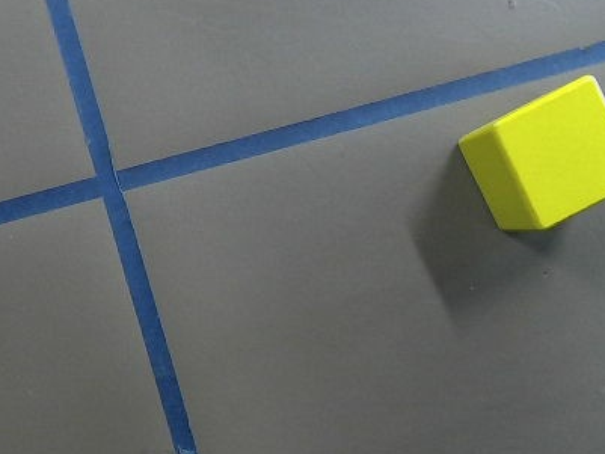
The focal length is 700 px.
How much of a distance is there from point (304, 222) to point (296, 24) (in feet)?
0.303

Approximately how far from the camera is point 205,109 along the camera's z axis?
12.97 inches

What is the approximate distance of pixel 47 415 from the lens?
322 millimetres

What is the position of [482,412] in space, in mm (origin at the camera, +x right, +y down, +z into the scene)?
(87, 90, 337)

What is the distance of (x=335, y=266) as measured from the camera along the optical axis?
333 mm

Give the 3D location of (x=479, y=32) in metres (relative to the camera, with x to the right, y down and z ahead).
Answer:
(0.084, -0.092, 0.338)

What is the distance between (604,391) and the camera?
34.1cm

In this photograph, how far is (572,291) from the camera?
0.340 metres

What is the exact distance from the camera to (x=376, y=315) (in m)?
0.334

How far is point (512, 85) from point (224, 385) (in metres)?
0.198

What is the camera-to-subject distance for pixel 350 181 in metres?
0.333

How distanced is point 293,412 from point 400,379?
0.176 feet

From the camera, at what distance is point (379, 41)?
0.335 m

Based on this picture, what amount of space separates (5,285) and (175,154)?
0.099 meters

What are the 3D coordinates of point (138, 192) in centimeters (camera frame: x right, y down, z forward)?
(-7.6, -1.6, 32.6)

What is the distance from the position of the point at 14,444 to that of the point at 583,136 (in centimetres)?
28.6

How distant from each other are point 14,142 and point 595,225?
0.277 meters

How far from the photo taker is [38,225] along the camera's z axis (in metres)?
0.323
